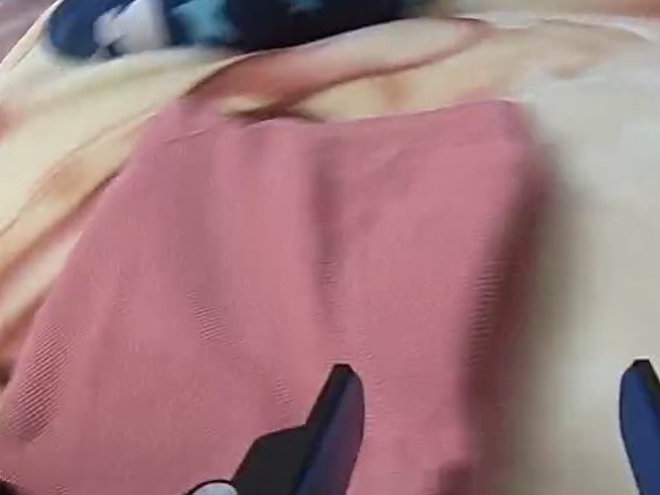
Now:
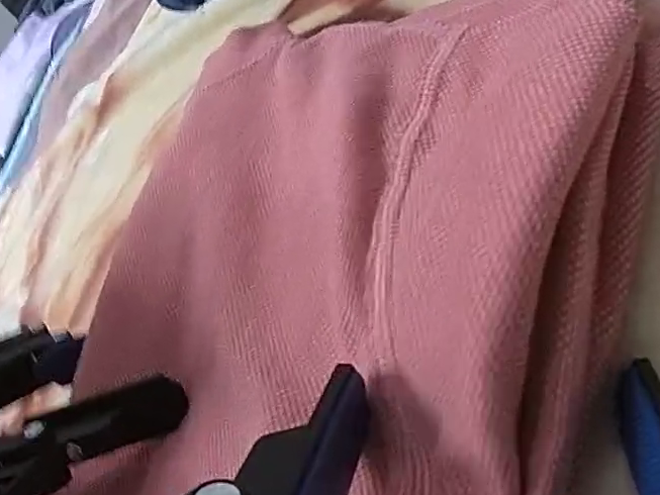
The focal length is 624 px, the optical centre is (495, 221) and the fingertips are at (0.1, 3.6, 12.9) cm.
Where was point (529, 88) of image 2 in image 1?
[456, 190]
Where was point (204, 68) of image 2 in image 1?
[145, 127]
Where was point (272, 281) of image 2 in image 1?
[235, 314]
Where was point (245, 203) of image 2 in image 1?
[199, 247]
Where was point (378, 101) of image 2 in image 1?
[326, 186]
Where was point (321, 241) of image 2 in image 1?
[282, 287]
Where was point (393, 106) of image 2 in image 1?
[337, 186]
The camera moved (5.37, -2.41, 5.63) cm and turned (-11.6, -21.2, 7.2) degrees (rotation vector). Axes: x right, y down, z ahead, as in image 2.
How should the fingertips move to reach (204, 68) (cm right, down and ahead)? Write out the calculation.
In image 1: (145, 127)
Lens distortion: too large to triangulate
Depth: about 23.9 cm
Right of the camera: about -12.4 cm
Down from the camera: about -6.5 cm
From the fingertips = (right, down, depth) - fingertips = (-12.4, -6.5, 23.9) - (0.1, 3.6, 12.9) = (-12.5, -10.1, 11.0) cm
Would the fingertips close on that exact spot? no
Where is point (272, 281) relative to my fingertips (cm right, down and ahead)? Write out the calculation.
In image 1: (235, 314)
Lens distortion: significant, but it mostly cancels in the depth
Without the rotation = (235, 314) rotated by (11.6, 21.2, -7.2) degrees = (486, 199)
Parallax in x = 486 - 272 = 214 px
Pixels from centre = 486 - 495 = -9 px
Depth = (focal length * move right - pixels from centre * move ahead) / parallax = (624 * 5.37 - (-9) * 5.63) / 214 = (3350.88 - (-50.67)) / 214 = 3401.55 / 214 = 15.9 cm
Right of the camera: about -6.0 cm
Down from the camera: about 1.6 cm
From the fingertips = (right, down, depth) - fingertips = (-6.0, 1.6, 15.9) - (0.1, 3.6, 12.9) = (-6.1, -2.0, 3.0) cm
Would the fingertips close on that exact spot? no
